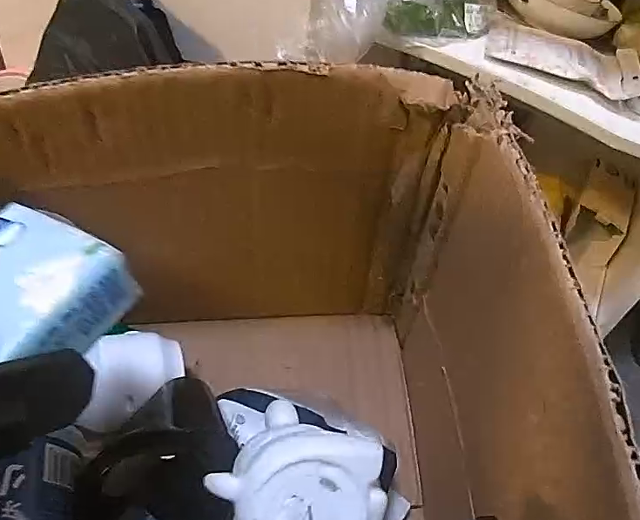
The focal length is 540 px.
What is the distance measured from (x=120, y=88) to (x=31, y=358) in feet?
0.351

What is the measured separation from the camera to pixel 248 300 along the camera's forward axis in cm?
26.9

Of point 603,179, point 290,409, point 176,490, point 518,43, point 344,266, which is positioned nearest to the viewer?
point 176,490

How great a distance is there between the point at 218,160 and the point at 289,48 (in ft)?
1.559

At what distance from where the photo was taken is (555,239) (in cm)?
14.1

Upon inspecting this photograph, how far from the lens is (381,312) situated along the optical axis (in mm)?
287

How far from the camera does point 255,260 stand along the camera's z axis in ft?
0.814

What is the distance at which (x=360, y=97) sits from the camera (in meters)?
0.183

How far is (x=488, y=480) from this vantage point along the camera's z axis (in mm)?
170

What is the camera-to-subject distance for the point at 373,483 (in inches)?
6.02

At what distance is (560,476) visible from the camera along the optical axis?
12.4 cm

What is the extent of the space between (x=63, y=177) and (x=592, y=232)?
855 millimetres

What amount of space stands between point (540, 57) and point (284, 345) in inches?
19.27

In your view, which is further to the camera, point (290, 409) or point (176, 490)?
point (290, 409)

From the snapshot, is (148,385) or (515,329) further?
(148,385)

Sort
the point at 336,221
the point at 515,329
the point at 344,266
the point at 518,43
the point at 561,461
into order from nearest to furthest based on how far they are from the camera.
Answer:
the point at 561,461 < the point at 515,329 < the point at 336,221 < the point at 344,266 < the point at 518,43

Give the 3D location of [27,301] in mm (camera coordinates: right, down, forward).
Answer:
(-66, 7, 110)

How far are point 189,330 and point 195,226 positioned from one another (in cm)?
7.4

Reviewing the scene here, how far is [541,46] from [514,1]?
0.094m

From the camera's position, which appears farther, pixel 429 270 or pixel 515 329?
pixel 429 270

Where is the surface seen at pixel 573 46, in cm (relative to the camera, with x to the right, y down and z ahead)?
(31.0, -28.4, 58.9)

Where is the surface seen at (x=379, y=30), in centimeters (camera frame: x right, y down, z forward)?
(6.0, -23.9, 51.9)

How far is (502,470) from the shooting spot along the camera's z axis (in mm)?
160
